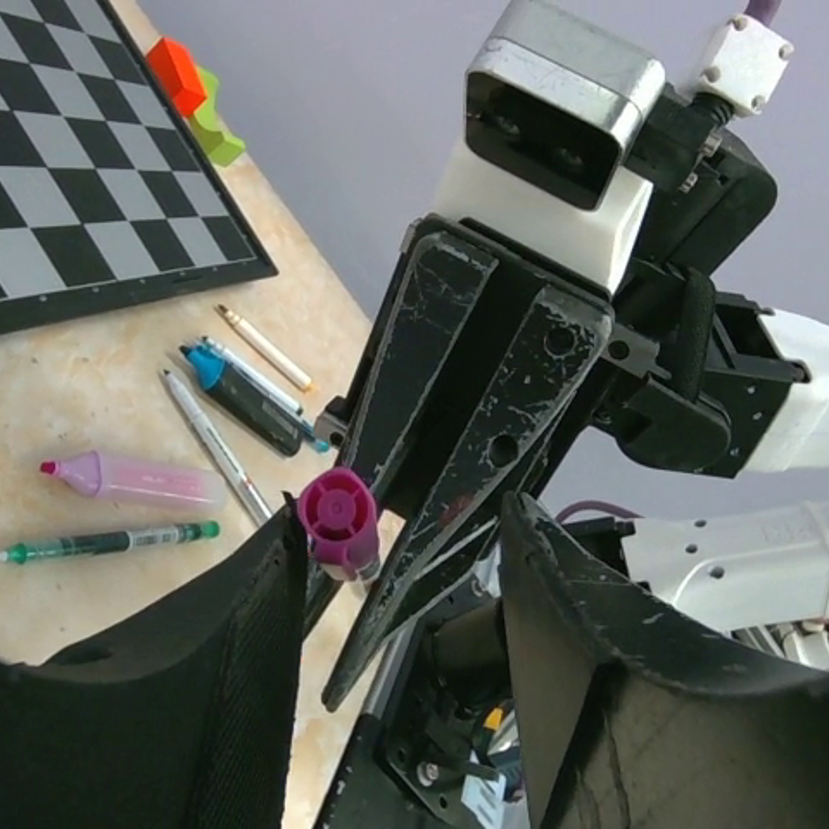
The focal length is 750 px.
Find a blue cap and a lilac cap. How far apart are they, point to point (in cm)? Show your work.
Blue cap: at (206, 363), depth ~ 44.6 cm
Lilac cap: at (339, 505), depth ~ 12.5 cm
Gap across the image ~ 11.9 cm
Depth gap = 44.6 - 12.5 = 32.1 cm
Straight-line distance = sqrt(gap across the image**2 + depth gap**2) = sqrt(11.9**2 + 32.1**2) = 34.2 cm
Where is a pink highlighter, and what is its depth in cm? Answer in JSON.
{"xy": [104, 475], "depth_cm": 34.7}
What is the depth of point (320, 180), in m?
0.702
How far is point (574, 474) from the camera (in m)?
0.773
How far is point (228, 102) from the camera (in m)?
0.690
